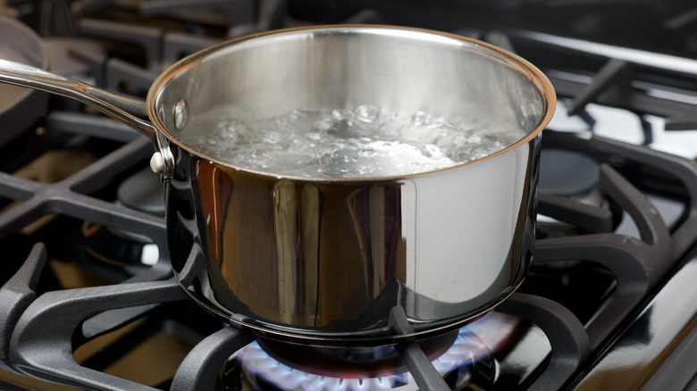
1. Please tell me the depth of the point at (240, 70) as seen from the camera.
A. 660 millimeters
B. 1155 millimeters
A
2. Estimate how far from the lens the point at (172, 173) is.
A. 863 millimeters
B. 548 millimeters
B
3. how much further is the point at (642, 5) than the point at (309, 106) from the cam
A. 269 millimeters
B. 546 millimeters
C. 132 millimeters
C
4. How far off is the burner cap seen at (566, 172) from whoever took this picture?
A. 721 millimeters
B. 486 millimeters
A
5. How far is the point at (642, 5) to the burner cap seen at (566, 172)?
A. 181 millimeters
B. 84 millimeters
A
